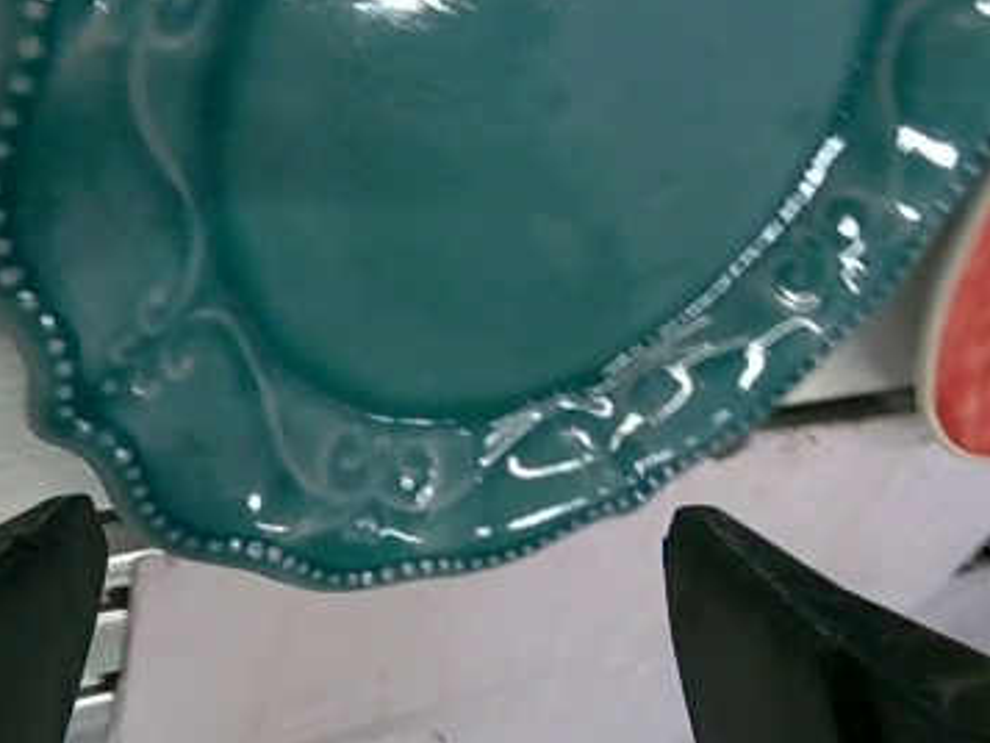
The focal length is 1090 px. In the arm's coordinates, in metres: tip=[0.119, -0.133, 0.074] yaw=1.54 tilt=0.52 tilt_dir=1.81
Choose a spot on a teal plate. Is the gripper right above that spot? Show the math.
Teal plate: pixel (483, 98)
Spot straight below the gripper: (230, 306)
Offset right in the picture ≈ 0.050 m
Offset up in the picture ≈ 0.026 m
Picture right, in the arm's axes = (cos(yaw), sin(yaw)) = (cos(1.54), sin(1.54)) = (0.031, 1.000)
Picture up, in the arm's axes = (-sin(yaw), cos(yaw)) = (-1.000, 0.031)
Move = offset right × picture right + offset up × picture up = 0.050 × (0.031, 1.000) + 0.026 × (-1.000, 0.031) = (-0.024, 0.051) m
New position = tip + move = (0.119, -0.133) + (-0.024, 0.051) = (0.095, -0.082) m
Length of the move = √((-0.024)² + 0.051²) = 0.056 m
Lined up (within 0.02 m)? 0.056 ≥ 0.02, so no
